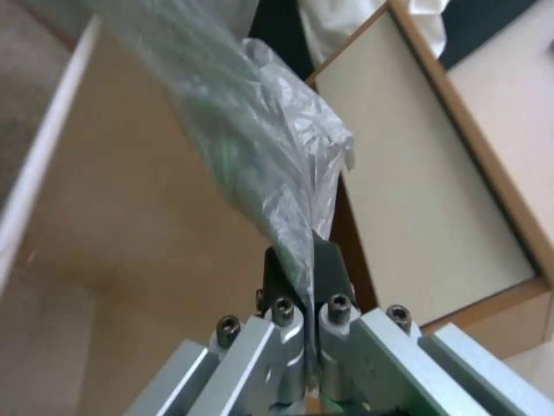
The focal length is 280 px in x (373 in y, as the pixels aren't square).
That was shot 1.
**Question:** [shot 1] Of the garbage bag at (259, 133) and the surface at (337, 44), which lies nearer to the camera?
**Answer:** the garbage bag at (259, 133)

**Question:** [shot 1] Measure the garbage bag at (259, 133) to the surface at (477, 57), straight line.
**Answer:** 799 millimetres

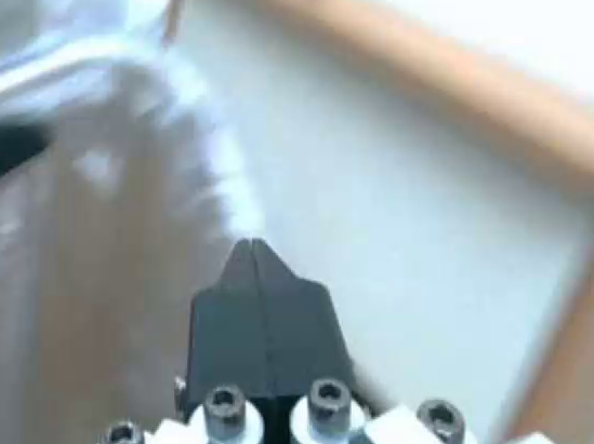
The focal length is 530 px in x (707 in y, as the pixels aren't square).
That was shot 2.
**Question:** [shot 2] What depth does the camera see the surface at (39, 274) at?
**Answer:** 193 millimetres

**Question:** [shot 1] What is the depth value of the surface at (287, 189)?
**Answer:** 116 millimetres

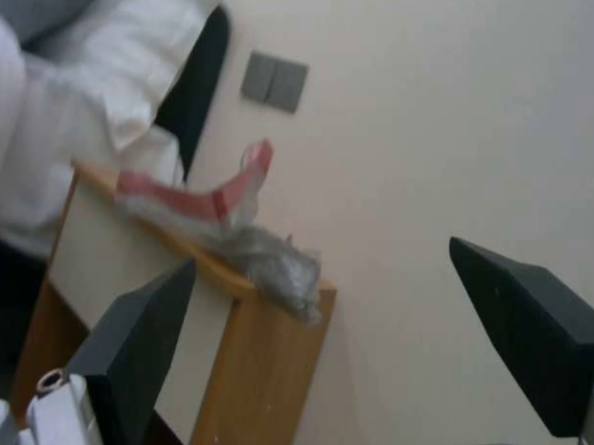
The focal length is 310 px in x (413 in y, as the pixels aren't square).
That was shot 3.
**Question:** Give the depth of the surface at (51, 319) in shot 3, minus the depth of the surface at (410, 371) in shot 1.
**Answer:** 495 millimetres

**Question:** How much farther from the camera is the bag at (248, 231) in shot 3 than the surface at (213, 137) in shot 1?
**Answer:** 262 millimetres

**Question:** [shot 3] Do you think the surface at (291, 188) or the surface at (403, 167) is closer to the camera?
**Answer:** the surface at (403, 167)

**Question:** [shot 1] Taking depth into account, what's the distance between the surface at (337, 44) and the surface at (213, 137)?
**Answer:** 515 millimetres

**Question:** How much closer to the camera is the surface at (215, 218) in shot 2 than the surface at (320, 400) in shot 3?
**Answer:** 471 millimetres

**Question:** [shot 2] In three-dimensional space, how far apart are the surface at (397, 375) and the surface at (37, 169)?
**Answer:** 258 millimetres

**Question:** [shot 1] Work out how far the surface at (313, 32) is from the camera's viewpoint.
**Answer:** 545 millimetres

